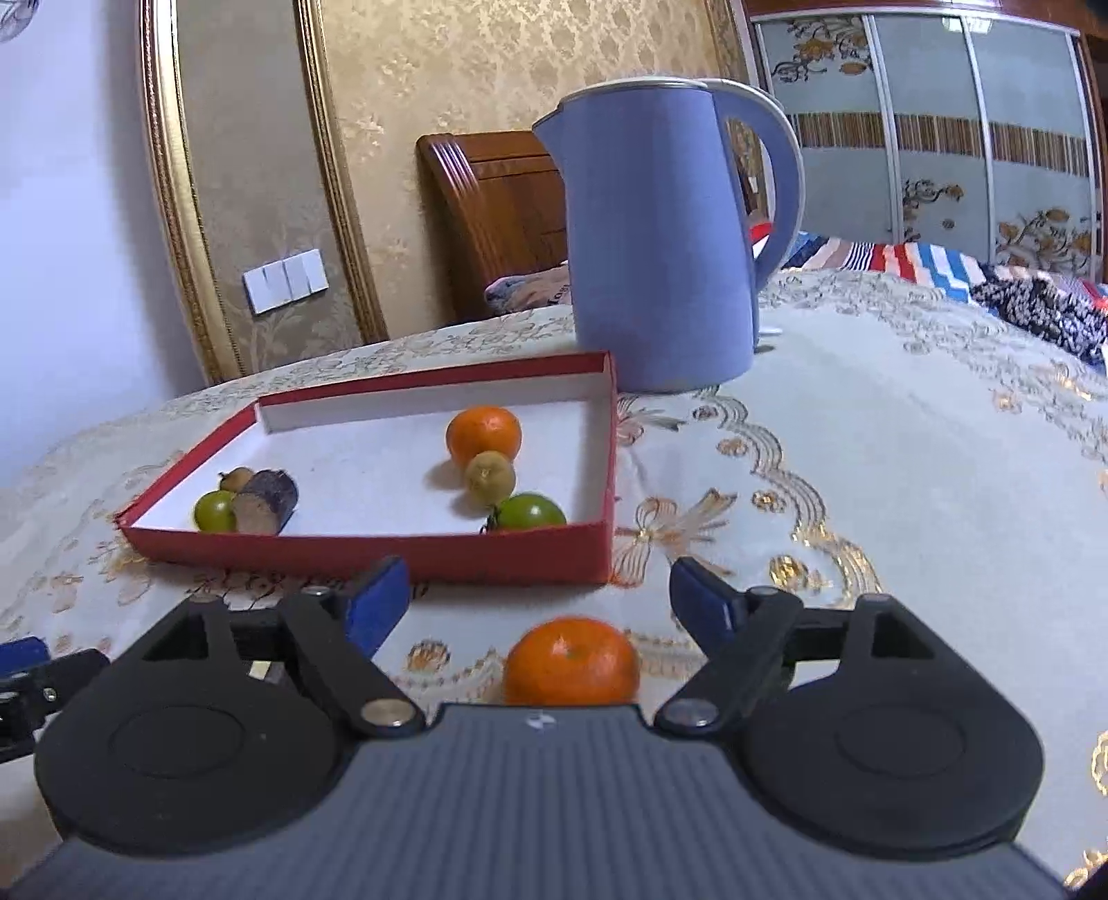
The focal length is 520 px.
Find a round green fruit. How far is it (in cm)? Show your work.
Pixel: (525, 511)
Opposite edges: (489, 515), (558, 507)
Size in pixels = √((558 - 489)² + (515 - 507)²) = 69 px
Actual size ≈ 3.0 cm
Distance from the camera = focal length · actual size / size in pixels = 520 · 3.0 / 69 = 22.6 cm
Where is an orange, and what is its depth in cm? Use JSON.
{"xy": [571, 660], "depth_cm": 14.7}
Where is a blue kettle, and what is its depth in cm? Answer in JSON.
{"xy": [667, 279], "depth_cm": 34.8}
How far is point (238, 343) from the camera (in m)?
0.90
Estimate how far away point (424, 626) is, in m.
0.21
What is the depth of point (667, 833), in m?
0.04
